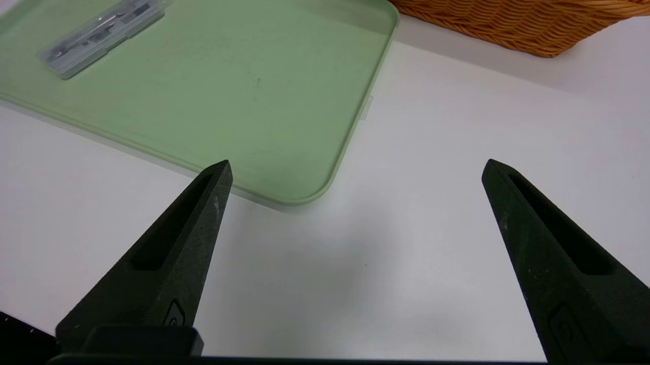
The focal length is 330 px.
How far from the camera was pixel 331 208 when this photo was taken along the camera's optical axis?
270mm

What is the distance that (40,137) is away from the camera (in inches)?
11.37

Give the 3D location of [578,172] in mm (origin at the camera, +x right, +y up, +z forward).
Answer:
(224, 11, 292)

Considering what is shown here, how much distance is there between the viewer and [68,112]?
0.979ft

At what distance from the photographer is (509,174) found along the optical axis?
108 mm

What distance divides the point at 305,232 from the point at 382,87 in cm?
16.6

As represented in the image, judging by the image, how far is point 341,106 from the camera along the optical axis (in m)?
0.312

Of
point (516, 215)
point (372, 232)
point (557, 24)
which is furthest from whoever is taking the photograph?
point (557, 24)

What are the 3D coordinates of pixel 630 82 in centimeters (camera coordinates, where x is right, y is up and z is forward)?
(31.6, 10.7, 34.1)

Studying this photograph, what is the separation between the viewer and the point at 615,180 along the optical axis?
0.289 m

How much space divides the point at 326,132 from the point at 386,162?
0.197ft

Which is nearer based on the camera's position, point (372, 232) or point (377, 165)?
point (372, 232)

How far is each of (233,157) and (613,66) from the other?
0.407 meters

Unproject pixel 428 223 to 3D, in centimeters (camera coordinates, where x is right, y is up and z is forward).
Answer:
(8.2, -3.2, 26.7)

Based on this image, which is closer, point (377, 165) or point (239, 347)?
point (239, 347)

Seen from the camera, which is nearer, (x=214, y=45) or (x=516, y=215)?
(x=516, y=215)

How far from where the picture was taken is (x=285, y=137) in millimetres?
295

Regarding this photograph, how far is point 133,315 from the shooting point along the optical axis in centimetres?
6.1

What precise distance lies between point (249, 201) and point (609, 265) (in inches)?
9.20

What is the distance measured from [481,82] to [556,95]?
0.076m

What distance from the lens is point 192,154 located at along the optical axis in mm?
285

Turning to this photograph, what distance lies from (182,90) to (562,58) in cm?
39.7

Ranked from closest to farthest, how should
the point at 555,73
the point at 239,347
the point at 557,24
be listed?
the point at 239,347 < the point at 557,24 < the point at 555,73
